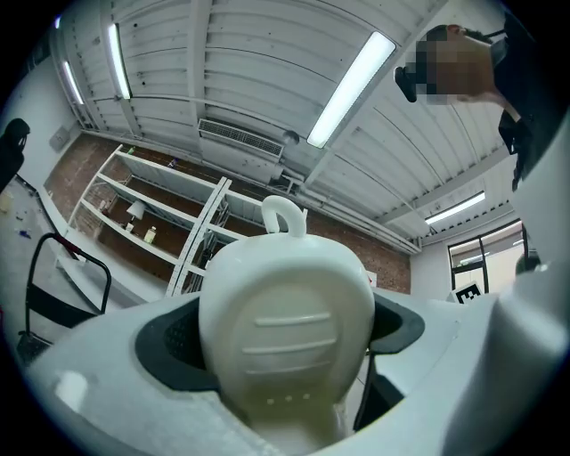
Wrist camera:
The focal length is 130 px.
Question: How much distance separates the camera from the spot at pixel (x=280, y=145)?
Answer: approximately 1.561 meters

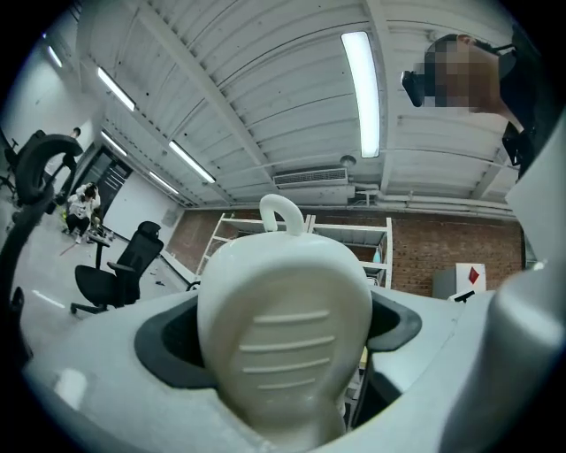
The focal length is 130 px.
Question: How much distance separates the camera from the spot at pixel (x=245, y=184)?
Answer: approximately 3.100 meters

